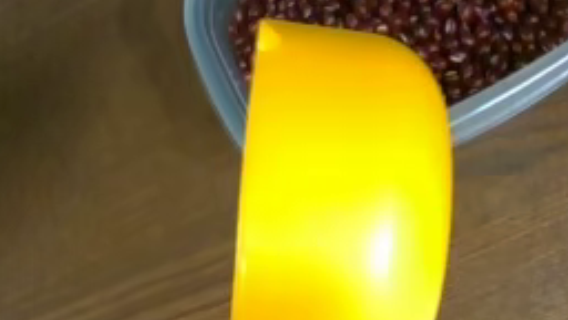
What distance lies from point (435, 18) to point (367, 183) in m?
0.225

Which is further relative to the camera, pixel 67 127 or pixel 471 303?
pixel 67 127

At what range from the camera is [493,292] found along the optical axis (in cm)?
32.7

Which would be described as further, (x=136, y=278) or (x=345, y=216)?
(x=136, y=278)

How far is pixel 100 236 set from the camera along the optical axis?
1.200 ft

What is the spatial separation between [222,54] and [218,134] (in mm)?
71

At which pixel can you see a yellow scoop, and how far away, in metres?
[340,221], 0.097 metres

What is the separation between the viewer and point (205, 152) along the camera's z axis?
36.4cm

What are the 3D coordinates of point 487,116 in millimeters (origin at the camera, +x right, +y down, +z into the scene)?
(74, -15, 272)

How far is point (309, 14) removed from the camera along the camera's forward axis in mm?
324

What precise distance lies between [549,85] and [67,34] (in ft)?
0.818

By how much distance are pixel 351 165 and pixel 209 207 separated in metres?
0.264

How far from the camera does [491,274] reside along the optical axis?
0.329m

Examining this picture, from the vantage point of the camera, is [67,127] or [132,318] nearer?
[132,318]

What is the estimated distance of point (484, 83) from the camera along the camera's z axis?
0.985ft

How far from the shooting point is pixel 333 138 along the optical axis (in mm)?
100

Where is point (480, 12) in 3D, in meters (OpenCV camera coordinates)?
(0.080, -0.060, 0.307)

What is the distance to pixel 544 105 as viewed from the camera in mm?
339
